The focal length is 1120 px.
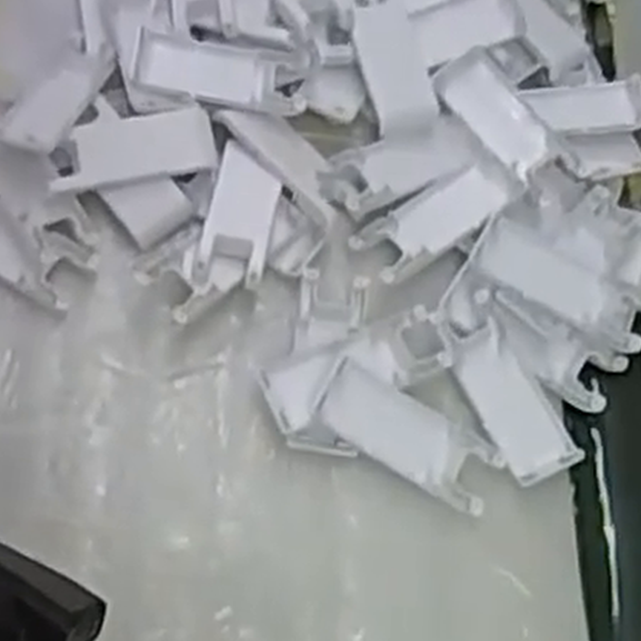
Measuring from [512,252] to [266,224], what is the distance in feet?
0.469

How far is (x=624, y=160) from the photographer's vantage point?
2.244ft

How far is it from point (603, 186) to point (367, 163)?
0.464ft

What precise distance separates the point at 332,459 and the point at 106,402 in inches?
4.90

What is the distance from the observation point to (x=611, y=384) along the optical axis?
0.646 metres

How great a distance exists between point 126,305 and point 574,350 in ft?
0.829

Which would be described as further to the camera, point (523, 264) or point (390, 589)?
point (523, 264)

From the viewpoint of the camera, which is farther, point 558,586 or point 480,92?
point 480,92

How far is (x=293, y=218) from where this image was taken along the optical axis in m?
0.649

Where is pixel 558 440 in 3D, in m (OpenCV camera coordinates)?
(0.129, 0.065, 0.629)

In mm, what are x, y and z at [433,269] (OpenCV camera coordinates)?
(64, -30, 648)

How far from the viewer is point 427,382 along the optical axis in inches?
24.26

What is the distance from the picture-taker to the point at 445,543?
0.597 m

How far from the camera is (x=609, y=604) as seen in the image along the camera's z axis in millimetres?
609

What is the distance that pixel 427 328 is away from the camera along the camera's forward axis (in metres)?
0.629

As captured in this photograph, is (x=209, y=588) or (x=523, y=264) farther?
(x=523, y=264)

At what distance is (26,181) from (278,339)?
16.7 cm

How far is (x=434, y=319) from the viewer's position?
0.633 m

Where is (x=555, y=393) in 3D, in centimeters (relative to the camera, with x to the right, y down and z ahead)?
(13.1, 4.0, 64.5)

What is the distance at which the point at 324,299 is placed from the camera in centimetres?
64.0

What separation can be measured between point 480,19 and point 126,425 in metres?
0.330
